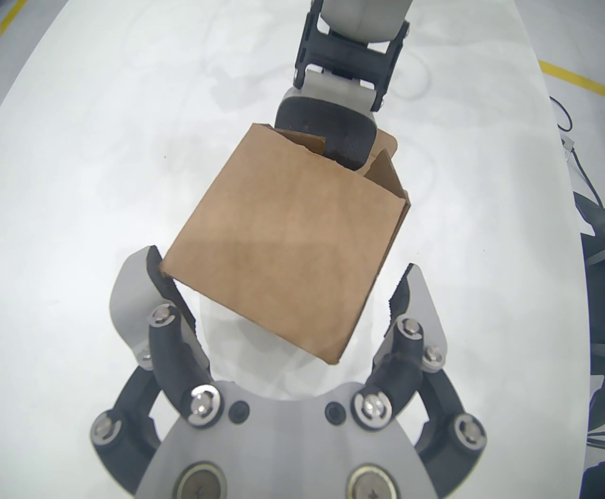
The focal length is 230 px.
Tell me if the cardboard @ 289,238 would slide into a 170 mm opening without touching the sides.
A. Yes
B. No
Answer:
A
